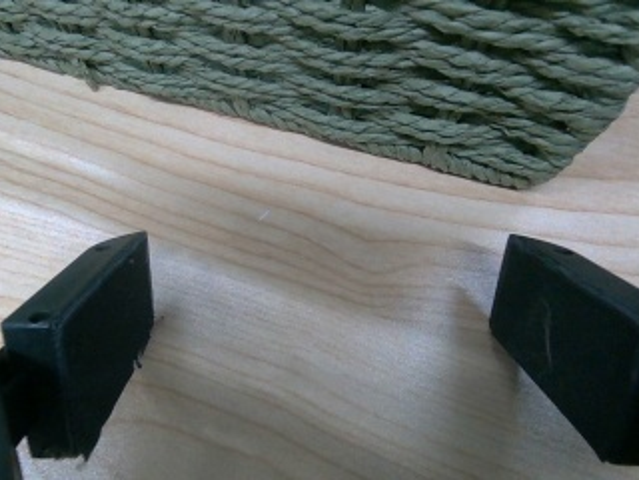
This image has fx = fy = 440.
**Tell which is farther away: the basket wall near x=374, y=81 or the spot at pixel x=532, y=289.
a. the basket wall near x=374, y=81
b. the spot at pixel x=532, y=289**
a.

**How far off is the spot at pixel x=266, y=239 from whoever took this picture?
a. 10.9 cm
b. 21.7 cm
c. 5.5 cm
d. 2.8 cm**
a.

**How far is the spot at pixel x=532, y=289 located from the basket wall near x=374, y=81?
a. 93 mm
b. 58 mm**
b.

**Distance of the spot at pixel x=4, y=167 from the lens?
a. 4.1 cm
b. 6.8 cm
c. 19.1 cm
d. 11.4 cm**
d.

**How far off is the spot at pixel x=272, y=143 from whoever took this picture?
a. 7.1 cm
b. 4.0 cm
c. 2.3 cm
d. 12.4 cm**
d.

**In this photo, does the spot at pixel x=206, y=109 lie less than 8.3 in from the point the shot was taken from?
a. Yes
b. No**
a.

